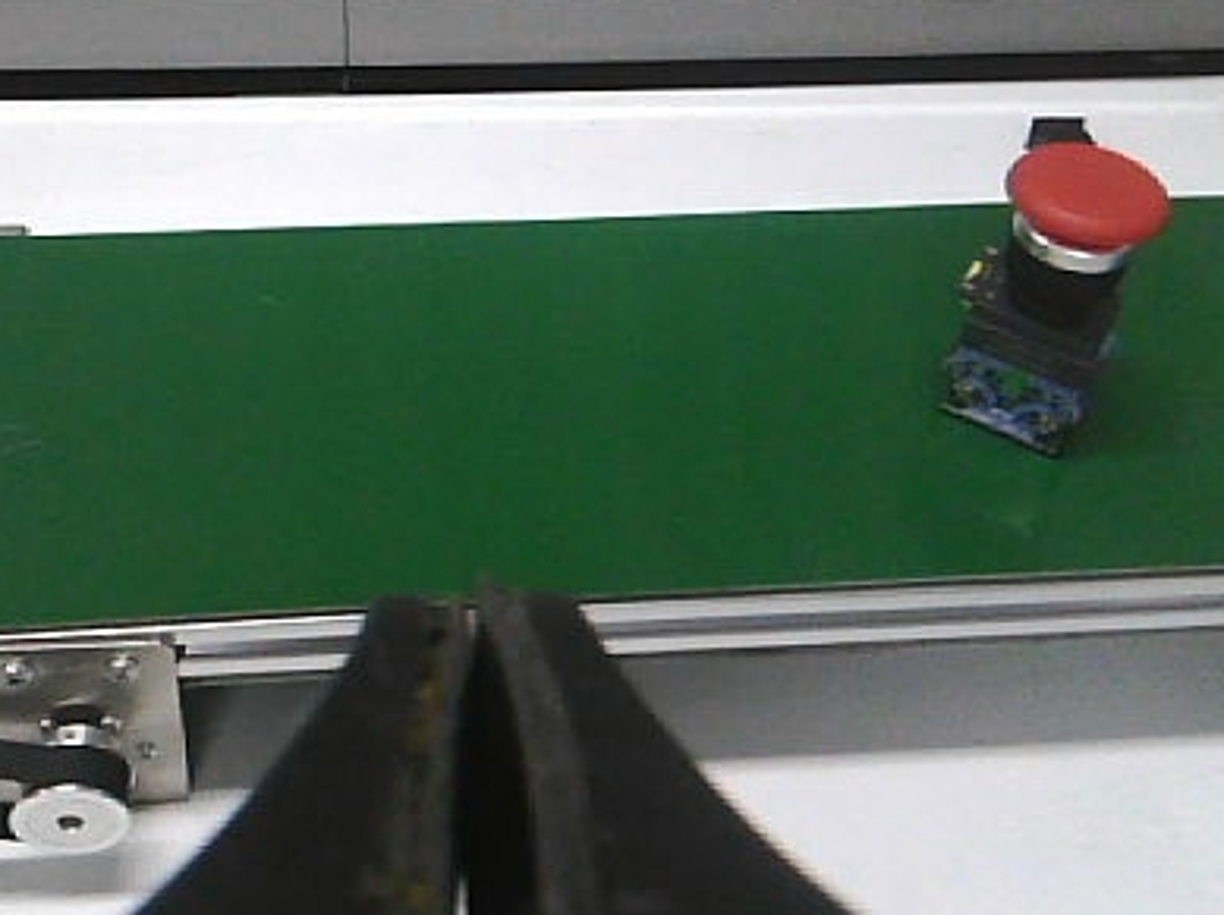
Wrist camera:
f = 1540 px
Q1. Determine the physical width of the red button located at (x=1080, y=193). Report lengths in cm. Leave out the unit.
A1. 3.7

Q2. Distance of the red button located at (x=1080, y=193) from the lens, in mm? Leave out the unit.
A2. 390

